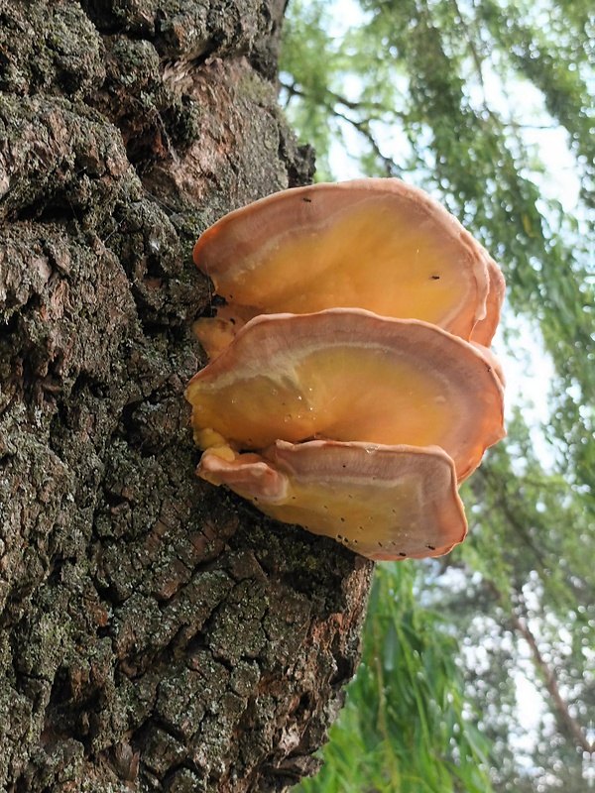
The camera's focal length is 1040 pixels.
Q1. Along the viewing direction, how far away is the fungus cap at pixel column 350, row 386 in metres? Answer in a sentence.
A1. The fungus cap at pixel column 350, row 386 sits about 0.599 m away.

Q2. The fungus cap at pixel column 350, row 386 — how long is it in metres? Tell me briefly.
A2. around 0.178 m

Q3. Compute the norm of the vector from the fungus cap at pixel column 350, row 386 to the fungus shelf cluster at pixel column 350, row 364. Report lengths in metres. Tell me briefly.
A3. Roughly 0.018 m.

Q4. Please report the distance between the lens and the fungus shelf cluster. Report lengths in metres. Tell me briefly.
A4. Depth: 0.585 m.

